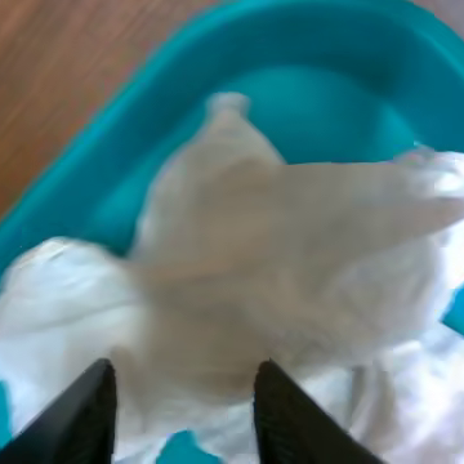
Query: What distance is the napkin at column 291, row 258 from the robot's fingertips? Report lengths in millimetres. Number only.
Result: 39
